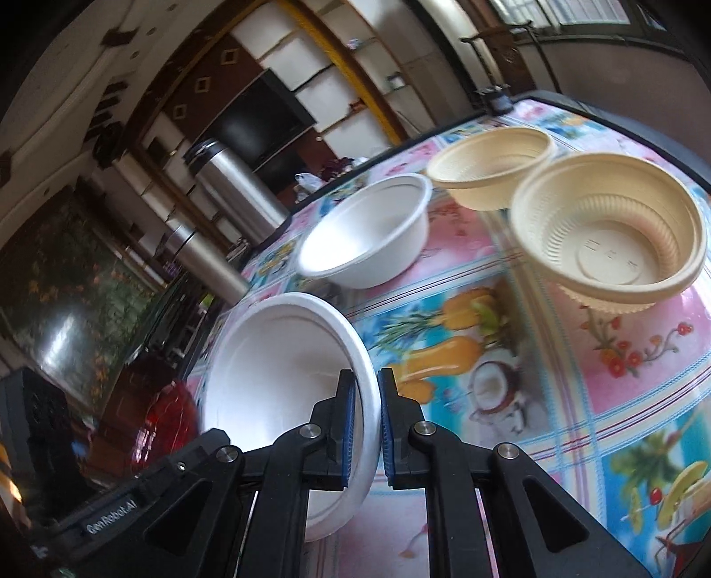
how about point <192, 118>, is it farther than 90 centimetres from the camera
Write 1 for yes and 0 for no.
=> 1
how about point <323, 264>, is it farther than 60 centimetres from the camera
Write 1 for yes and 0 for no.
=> 0
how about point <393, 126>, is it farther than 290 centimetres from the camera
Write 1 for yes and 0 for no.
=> 0
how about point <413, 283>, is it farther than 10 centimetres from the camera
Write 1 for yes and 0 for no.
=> 1
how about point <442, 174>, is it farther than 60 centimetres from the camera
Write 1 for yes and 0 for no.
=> 0
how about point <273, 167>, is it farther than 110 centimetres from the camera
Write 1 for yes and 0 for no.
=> 1
